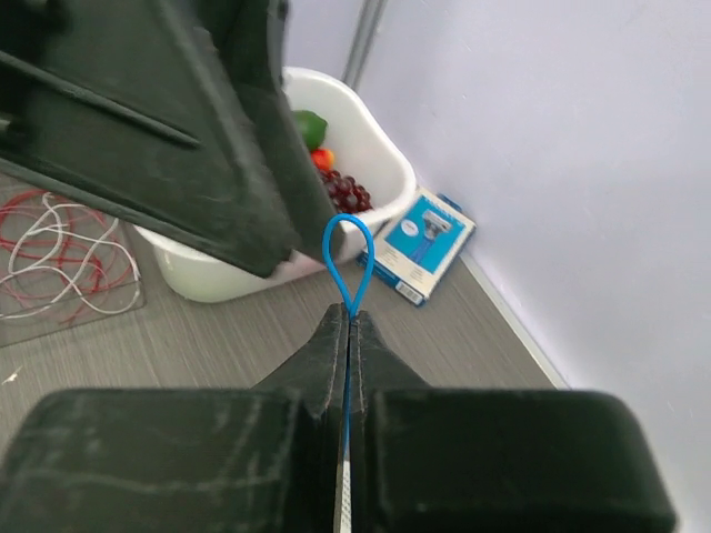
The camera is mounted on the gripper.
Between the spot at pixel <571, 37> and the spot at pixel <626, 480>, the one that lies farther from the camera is the spot at pixel <571, 37>.
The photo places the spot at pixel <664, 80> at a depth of 0.445 meters.
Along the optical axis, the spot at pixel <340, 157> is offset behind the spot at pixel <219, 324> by 0.131 meters.
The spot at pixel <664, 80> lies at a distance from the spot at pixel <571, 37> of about 0.121 meters.
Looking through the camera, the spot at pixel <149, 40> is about 0.103 meters away.
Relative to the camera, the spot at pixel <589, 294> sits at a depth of 0.583 meters.
